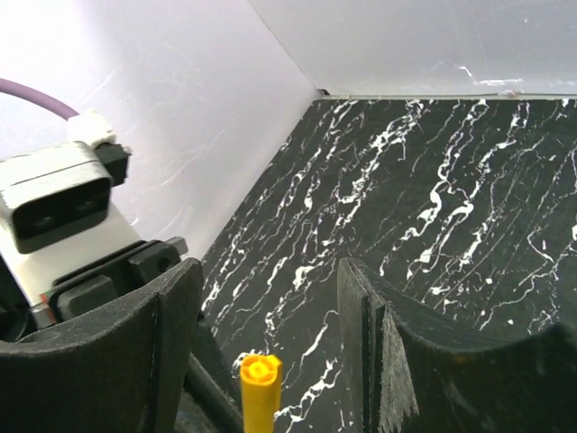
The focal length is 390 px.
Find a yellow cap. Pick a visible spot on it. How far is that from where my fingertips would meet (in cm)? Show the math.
Where the fingertips would meet: pixel (269, 265), depth ≈ 14.9 cm
Yellow cap: pixel (262, 367), depth ≈ 12.3 cm
Ahead = object depth − fingertip depth = 12.3 − 14.9 = -2.6 cm
Right of the fingertips ≈ -0.1 cm
Down from the fingertips ≈ 2.9 cm
Straight-line distance = √(ahead² + right² + down²) = √((-2.6)² + (-0.1)² + 2.9²) = 3.9 cm
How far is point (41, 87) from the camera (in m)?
0.58
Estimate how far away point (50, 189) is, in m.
0.15
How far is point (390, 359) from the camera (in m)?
0.08
